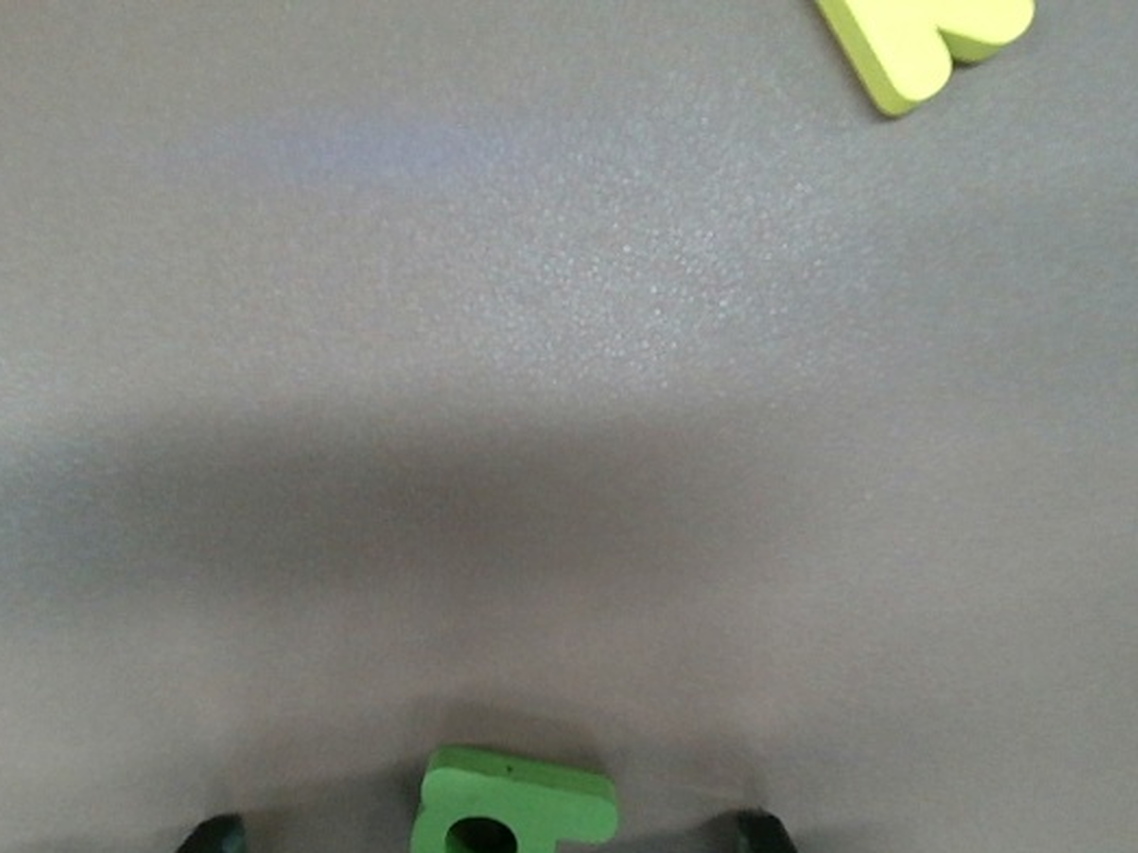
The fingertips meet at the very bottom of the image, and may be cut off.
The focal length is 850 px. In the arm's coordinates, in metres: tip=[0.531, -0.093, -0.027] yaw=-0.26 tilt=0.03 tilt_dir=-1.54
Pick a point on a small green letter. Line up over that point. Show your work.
Small green letter: at (493, 819)
Going straight down, the gripper lands at: (494, 834)
Error right in the picture ≈ 0.001 m
Error up in the picture ≈ 0.014 m
Picture right, in the arm's axes = (cos(yaw), sin(yaw)) = (cos(-0.26), sin(-0.26)) = (0.966, -0.257)
Picture up, in the arm's axes = (-sin(yaw), cos(yaw)) = (0.257, 0.966)
Move = error right × picture right + error up × picture up = 0.001 × (0.966, -0.257) + 0.014 × (0.257, 0.966) = (0.005, 0.013) m
Goal = tip + move = (0.531, -0.093) + (0.005, 0.013) = (0.536, -0.080) m
Length of the move = √(0.005² + 0.013²) = 0.014 m
Lined up before moving (within 0.02 m)? 0.014 < 0.02, so yes
